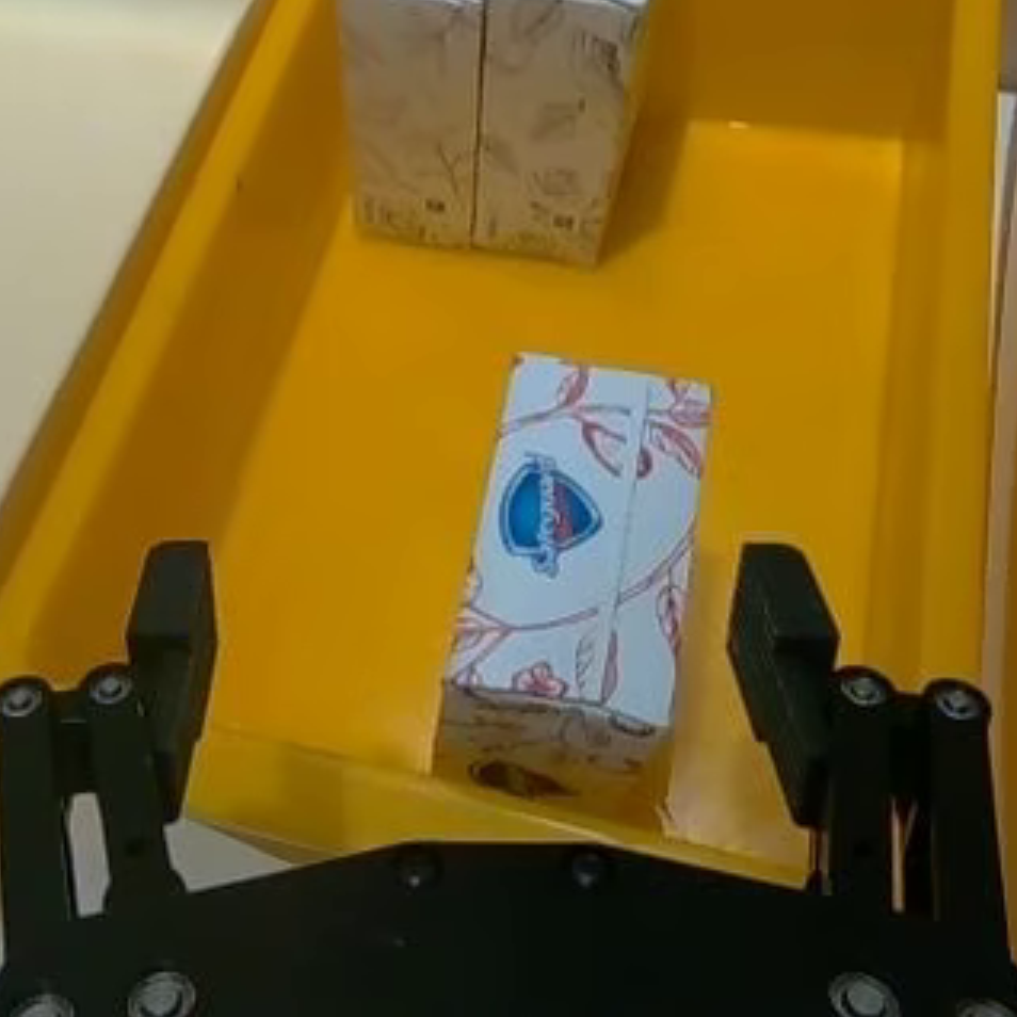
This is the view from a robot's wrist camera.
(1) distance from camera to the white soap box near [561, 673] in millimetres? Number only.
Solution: 189
